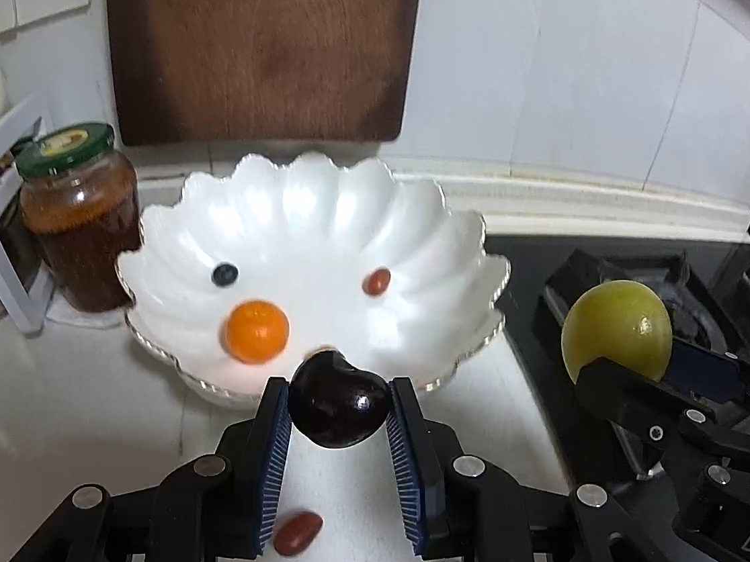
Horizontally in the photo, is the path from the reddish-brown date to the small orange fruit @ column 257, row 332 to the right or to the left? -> left
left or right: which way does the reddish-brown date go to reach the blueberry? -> left
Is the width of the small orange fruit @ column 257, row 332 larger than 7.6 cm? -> Nope
